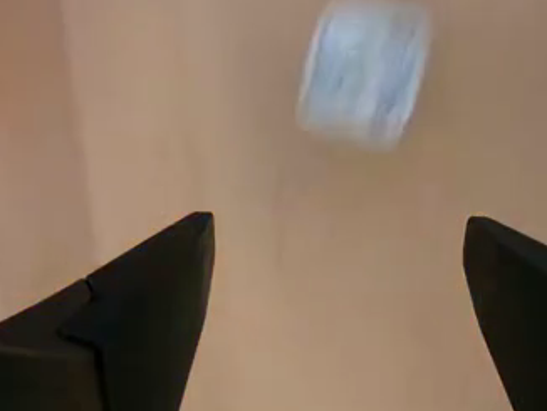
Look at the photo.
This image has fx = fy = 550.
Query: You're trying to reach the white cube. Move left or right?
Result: right
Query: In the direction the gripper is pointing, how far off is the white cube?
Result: 5.4cm
